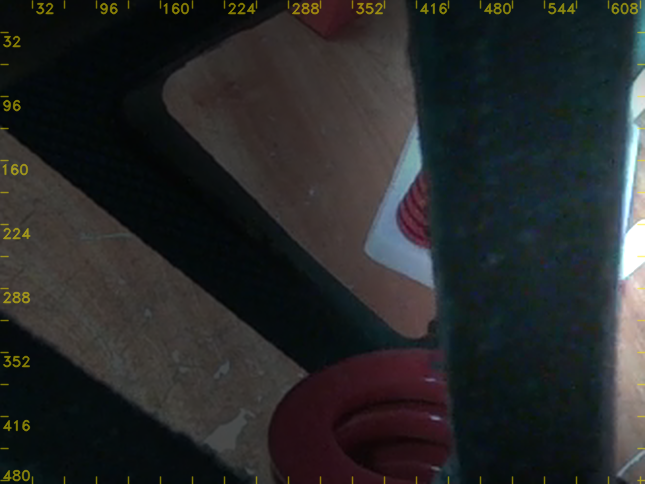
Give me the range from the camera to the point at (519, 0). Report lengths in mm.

32 millimeters

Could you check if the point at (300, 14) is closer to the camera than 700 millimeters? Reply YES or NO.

YES

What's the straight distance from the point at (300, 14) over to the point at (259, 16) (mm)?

335 millimeters

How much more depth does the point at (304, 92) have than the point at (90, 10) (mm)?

348 millimeters

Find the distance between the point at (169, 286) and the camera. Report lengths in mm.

307 millimeters

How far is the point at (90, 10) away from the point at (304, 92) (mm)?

354 millimeters

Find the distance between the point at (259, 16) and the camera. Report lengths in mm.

87 millimeters

